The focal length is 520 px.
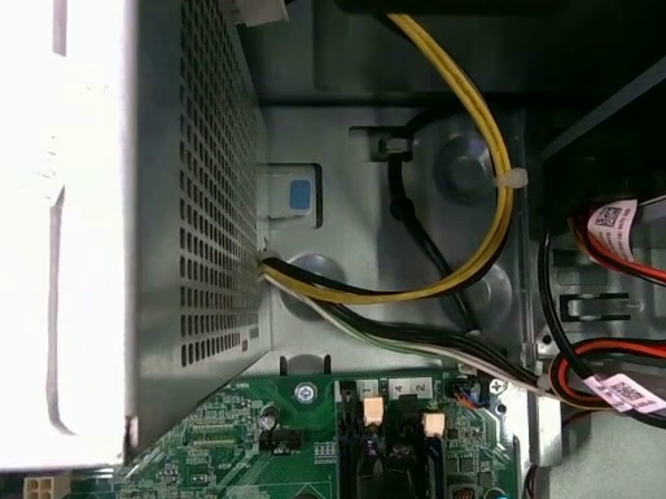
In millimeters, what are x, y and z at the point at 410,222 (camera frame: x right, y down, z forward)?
(31, -11, 207)

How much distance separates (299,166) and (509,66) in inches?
3.42

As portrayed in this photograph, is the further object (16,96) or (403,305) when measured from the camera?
(403,305)

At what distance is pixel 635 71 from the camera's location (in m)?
0.175

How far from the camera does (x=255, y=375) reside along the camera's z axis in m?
0.195

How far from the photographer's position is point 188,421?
0.614 feet

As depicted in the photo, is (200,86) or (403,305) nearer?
(200,86)

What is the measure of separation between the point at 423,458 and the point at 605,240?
0.316 feet

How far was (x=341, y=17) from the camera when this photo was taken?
0.478 feet

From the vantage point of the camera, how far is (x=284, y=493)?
185mm

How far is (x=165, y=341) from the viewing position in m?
0.063

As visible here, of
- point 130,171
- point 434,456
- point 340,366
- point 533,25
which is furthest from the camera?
point 340,366

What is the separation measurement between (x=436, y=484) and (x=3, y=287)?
0.164m

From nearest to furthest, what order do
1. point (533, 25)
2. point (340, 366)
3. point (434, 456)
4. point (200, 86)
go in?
point (200, 86) < point (533, 25) < point (434, 456) < point (340, 366)

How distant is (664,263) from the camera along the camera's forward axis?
8.09 inches

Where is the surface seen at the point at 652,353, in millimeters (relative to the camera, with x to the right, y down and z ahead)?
(91, 29, 140)

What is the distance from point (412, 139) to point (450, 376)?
0.316 ft

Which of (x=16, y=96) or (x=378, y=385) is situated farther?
(x=378, y=385)

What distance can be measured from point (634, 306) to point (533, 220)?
5.4 centimetres

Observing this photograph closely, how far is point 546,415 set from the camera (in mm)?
196

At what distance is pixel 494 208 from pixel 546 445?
3.82 inches

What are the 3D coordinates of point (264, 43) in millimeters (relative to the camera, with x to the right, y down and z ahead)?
(-21, -64, 165)

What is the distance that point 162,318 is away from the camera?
6.2 centimetres
